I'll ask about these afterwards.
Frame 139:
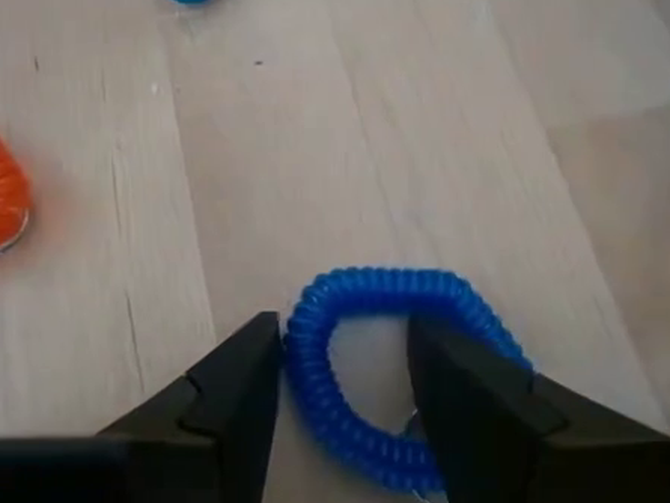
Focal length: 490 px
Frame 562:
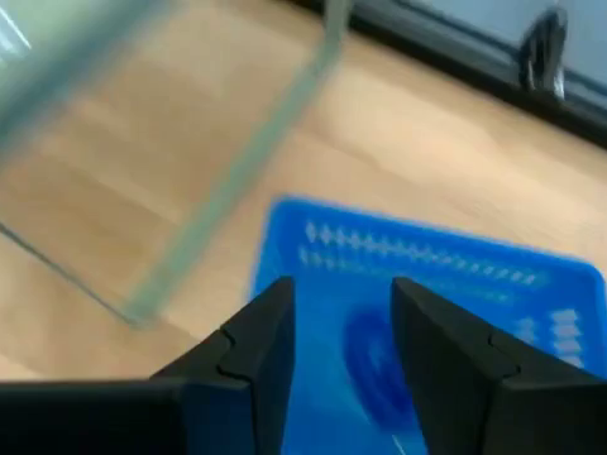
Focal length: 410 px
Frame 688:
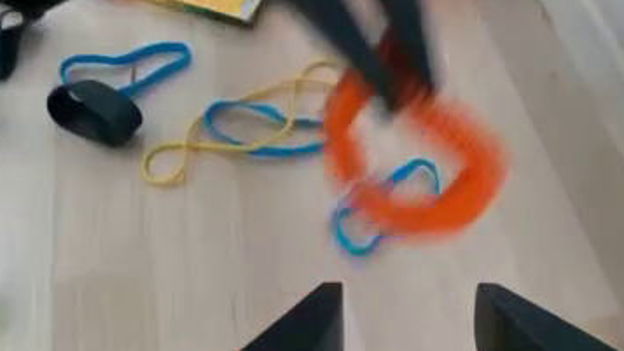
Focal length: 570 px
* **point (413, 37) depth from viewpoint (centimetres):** 13.6
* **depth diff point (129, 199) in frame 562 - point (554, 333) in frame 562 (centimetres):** 3.4
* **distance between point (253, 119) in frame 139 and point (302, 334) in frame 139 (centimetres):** 4.9
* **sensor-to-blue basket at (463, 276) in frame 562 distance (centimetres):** 20.9
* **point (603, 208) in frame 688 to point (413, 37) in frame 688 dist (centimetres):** 23.6
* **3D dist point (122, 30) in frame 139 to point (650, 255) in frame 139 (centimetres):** 12.8
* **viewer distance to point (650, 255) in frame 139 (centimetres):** 10.9
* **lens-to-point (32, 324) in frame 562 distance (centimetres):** 19.9
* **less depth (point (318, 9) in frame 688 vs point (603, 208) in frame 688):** point (318, 9) in frame 688
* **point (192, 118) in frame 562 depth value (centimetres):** 25.9
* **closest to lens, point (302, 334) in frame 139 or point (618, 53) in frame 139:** point (302, 334) in frame 139
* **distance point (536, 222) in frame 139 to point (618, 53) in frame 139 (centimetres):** 5.0
